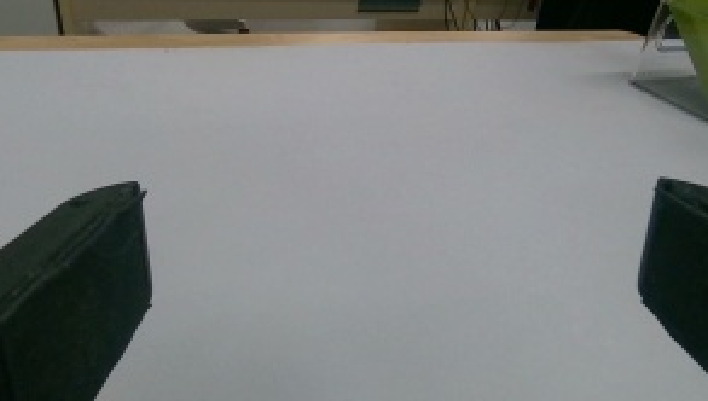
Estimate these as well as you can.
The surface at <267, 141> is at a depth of 29 cm.
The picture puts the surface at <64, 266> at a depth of 7 cm.
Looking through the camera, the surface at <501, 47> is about 49 cm away.
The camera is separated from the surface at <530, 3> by 175 cm.
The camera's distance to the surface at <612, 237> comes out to 26 cm.
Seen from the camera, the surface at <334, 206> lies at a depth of 25 cm.
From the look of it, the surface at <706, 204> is 8 cm from the camera.
